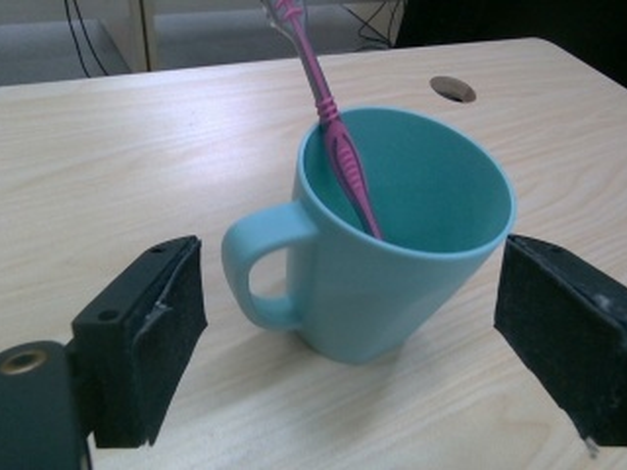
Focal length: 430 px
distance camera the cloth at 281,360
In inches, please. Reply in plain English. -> I can't see the cloth here.
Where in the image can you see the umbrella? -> No umbrella in view, so I can't say.
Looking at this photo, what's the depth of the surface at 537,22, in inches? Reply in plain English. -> Roughly 46.5in from the viewpoint.
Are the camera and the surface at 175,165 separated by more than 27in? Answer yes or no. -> No.
